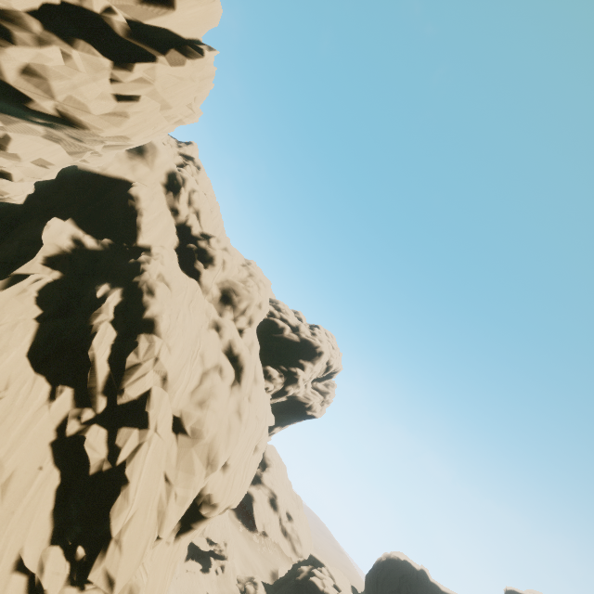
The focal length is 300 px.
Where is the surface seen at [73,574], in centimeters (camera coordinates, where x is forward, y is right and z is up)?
(1320, -992, -1232)

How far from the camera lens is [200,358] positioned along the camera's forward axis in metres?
24.3

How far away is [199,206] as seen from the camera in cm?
3566

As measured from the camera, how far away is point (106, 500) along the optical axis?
15.4 meters

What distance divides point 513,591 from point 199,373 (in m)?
87.0

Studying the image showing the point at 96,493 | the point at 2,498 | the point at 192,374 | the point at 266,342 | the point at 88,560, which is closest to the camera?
the point at 2,498

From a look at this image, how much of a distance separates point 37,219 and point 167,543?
2675 centimetres

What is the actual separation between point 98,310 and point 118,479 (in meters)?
10.1

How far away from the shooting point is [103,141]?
15.8 metres

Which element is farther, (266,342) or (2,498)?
(266,342)

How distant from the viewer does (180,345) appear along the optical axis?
72.8ft

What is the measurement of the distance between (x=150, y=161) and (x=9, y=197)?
46.7 ft

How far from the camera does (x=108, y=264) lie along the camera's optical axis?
23422 millimetres

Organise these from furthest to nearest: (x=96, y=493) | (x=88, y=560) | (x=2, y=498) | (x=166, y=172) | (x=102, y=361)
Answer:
(x=166, y=172)
(x=102, y=361)
(x=96, y=493)
(x=88, y=560)
(x=2, y=498)

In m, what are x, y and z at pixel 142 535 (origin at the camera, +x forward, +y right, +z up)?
(15.55, -8.09, -12.51)

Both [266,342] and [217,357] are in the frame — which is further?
[266,342]

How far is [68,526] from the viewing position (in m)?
14.1

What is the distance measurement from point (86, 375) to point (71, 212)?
1467 centimetres

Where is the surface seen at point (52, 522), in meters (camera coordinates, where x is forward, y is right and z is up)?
(13.82, -11.38, -10.52)

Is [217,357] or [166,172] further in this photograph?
[166,172]

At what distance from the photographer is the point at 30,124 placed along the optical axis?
13.8 meters

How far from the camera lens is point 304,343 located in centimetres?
4819

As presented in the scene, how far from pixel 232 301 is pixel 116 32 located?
76.6 feet
